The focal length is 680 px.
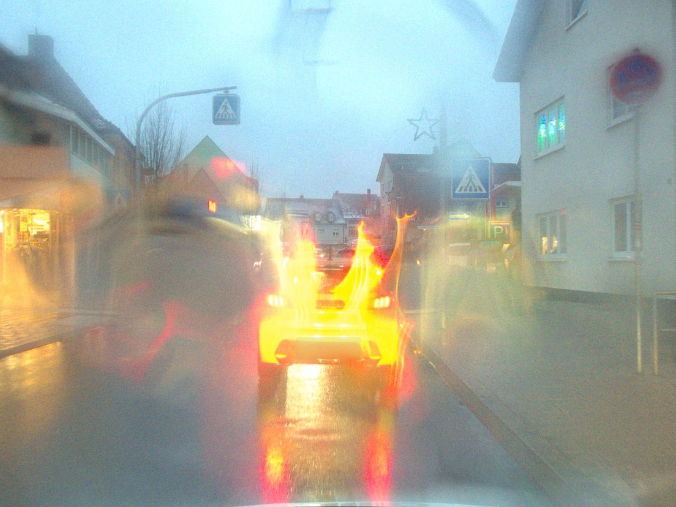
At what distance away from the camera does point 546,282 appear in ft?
61.8

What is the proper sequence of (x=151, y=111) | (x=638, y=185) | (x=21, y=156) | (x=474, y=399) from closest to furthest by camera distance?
(x=474, y=399), (x=638, y=185), (x=151, y=111), (x=21, y=156)

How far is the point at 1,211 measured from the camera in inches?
948

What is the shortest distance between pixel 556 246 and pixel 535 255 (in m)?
1.29

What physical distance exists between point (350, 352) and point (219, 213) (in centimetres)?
4170

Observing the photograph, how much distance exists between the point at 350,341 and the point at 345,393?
0.54m

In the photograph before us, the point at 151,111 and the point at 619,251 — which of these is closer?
the point at 619,251

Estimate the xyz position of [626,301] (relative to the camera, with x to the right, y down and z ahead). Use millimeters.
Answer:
(6012, 945, 14205)

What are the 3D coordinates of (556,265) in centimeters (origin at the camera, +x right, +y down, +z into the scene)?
(580, 30, 1808)

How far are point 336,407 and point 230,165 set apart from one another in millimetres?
70909

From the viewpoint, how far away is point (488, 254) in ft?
80.0

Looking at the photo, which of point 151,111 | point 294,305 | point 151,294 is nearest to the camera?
point 294,305

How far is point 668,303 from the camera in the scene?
41.9 feet

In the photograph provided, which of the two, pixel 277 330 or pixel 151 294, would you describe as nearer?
pixel 277 330

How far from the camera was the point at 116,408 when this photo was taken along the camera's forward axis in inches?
271

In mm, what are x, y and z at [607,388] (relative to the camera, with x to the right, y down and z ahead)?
(2977, 1419, 7532)

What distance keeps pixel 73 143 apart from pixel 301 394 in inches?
847

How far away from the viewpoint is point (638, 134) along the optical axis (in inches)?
541

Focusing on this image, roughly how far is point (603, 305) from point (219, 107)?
11390 mm

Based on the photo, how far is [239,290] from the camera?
122 ft

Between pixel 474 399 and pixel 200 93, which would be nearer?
pixel 474 399

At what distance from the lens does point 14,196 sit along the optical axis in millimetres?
25189

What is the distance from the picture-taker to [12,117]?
27.1m
